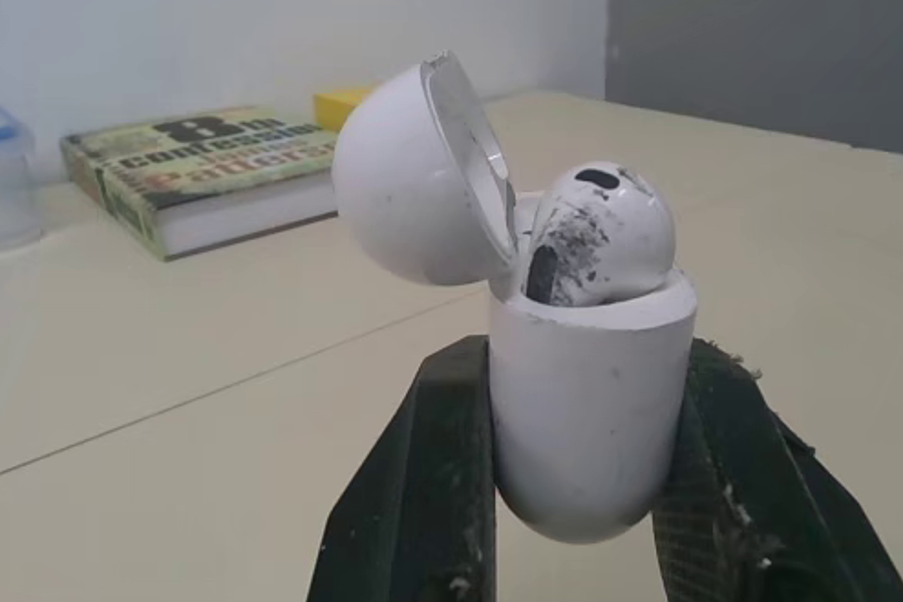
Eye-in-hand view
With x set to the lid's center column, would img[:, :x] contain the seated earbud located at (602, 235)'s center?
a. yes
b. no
b
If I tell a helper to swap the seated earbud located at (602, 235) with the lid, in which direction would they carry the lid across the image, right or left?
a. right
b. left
a
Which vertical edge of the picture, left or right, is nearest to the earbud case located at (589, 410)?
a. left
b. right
b
